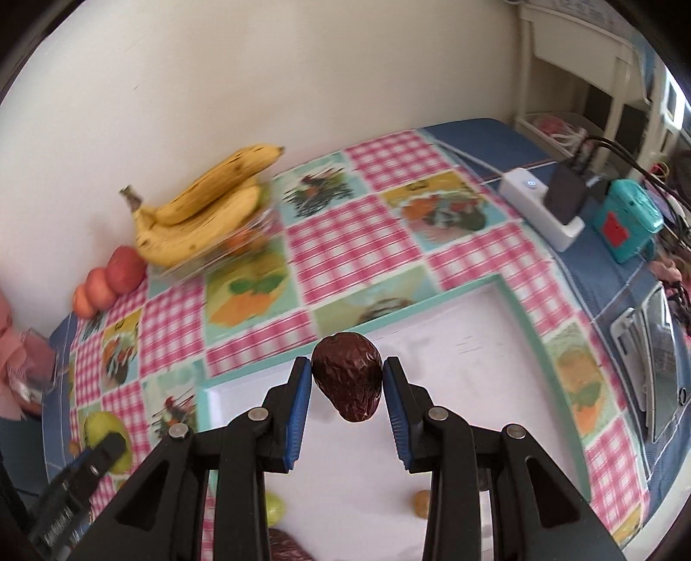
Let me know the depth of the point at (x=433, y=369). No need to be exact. About 20 centimetres from the camera.
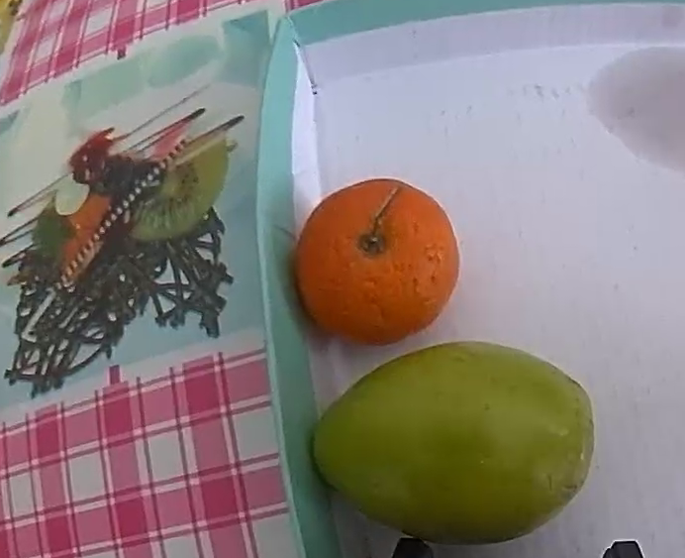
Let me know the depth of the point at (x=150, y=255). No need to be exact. About 17 centimetres from the camera.
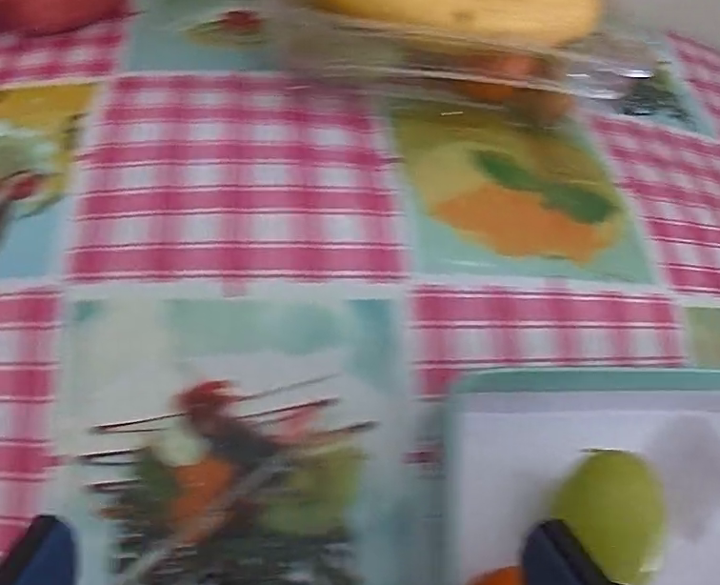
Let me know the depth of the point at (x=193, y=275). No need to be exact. About 20 centimetres from the camera.
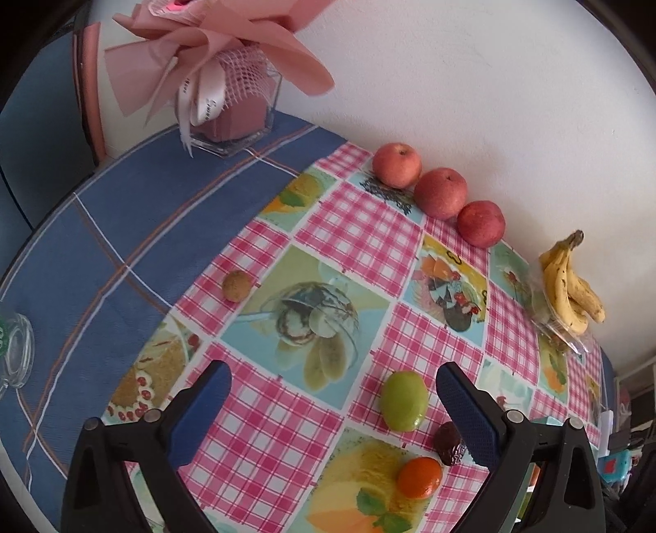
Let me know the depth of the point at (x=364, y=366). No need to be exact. About 21 centimetres from the camera.
